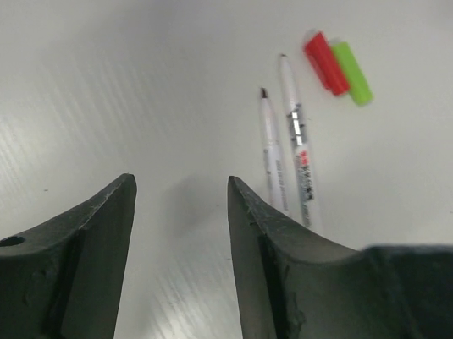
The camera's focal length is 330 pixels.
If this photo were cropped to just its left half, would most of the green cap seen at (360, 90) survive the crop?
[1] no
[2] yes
1
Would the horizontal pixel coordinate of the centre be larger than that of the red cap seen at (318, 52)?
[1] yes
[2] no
2
